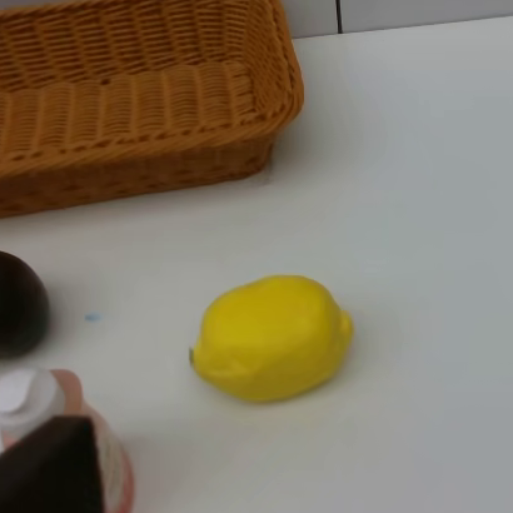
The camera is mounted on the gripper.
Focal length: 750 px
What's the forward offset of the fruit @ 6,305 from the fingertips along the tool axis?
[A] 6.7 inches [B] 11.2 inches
B
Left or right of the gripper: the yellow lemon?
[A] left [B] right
A
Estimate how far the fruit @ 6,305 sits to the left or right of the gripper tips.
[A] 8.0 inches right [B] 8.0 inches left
B
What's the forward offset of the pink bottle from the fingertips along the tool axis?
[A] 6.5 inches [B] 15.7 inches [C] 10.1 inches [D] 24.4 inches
A
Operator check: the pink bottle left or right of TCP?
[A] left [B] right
A
